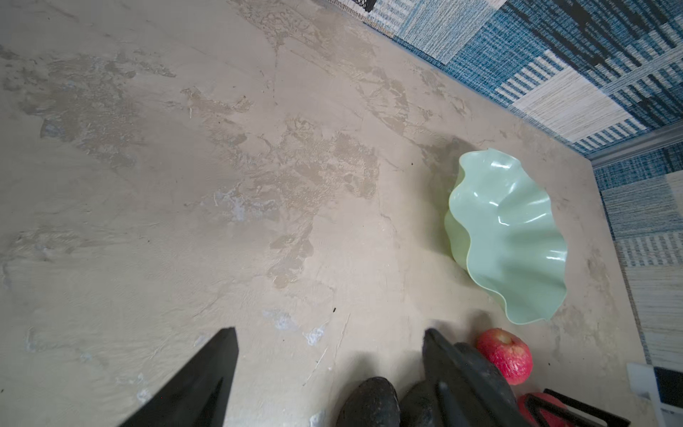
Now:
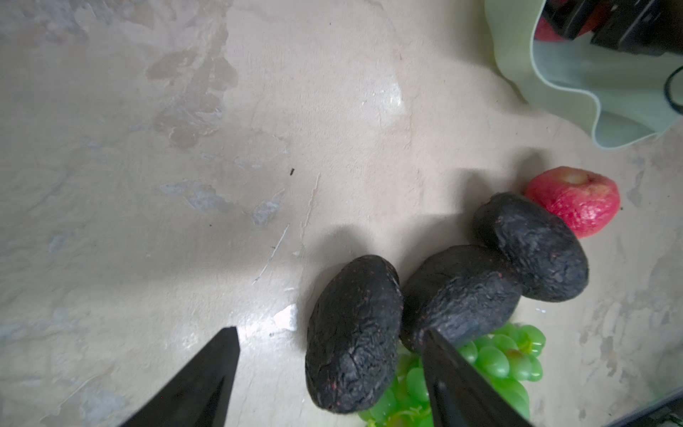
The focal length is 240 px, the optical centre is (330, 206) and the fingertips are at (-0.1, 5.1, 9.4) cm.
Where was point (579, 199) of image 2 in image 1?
[507, 354]
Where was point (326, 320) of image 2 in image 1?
[352, 422]
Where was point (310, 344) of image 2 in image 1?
out of view
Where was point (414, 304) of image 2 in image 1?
[406, 419]
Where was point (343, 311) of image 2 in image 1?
[364, 416]
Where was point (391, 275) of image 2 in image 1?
[393, 394]
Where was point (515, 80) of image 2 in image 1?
[464, 270]
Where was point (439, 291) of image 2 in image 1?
[423, 411]
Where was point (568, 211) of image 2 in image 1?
[502, 362]
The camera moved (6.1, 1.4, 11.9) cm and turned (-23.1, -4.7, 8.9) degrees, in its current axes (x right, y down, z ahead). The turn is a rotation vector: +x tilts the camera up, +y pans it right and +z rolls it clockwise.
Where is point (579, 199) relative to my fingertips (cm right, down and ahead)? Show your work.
In image 1: (507, 354)
Lens distortion: small, but non-square pixels can throw off triangulation
Depth ~ 18.0 cm
Right of the camera = (x - centre x) * depth / focal length = (579 - 330) * 18.0 / 240 = 18.7 cm
Down from the camera = (y - centre y) * depth / focal length = (199 - 206) * 18.0 / 240 = -0.5 cm
From the fingertips = (right, down, depth) - fingertips = (18.7, -0.5, 18.0) - (-0.1, 5.1, 9.4) = (18.8, -5.6, 8.6) cm
Between the fingers? no
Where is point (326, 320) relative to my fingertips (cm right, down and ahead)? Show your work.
In image 1: (352, 422)
Lens distortion: small
With the camera's turn undone = (352, 422) rotated by (23.1, 4.7, -8.9) degrees = (385, 284)
Parallax in x = 385 - 326 = 59 px
Pixels from centre = 385 - 330 = 55 px
Depth = (focal length * move right - pixels from centre * move ahead) / parallax = (240 * 6.1 - 55 * 11.9) / 59 = (1464 - 654.5) / 59 = 809.5 / 59 = 13.7 cm
Right of the camera ~ -0.2 cm
Down from the camera ~ 6.1 cm
From the fingertips = (right, down, depth) - fingertips = (-0.2, 6.1, 13.7) - (-0.1, 5.1, 9.4) = (-0.1, 1.0, 4.3) cm
Between the fingers? no
